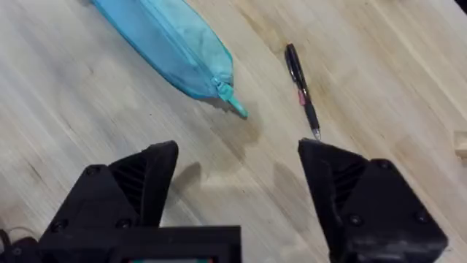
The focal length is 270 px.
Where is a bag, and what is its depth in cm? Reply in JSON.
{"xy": [163, 28], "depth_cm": 27.8}
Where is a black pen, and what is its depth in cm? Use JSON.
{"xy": [292, 59], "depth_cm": 37.8}
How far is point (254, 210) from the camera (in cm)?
35.3
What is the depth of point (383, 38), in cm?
41.6
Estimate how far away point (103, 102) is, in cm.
34.3
